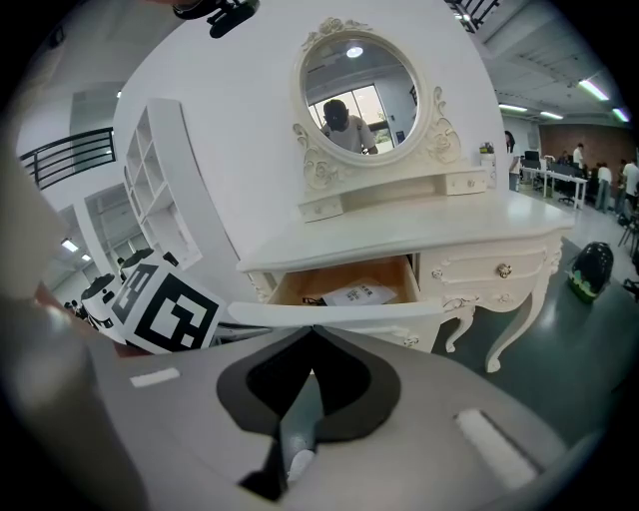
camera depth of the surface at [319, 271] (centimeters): 50.1
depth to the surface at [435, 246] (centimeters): 23.7
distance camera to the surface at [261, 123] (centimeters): 56.2
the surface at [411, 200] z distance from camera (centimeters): 47.5
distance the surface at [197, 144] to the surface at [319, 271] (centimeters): 112.8
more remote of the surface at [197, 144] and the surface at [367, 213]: surface at [197, 144]
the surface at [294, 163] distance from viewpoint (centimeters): 62.4
